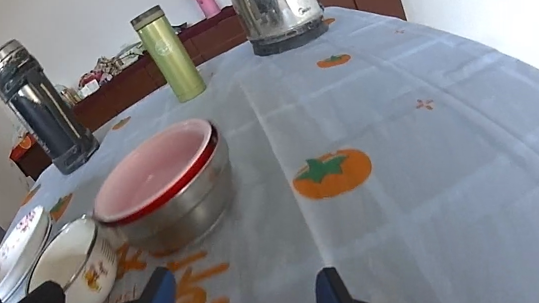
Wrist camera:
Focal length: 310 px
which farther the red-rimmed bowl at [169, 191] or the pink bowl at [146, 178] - the pink bowl
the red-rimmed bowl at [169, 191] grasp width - 9.9 cm
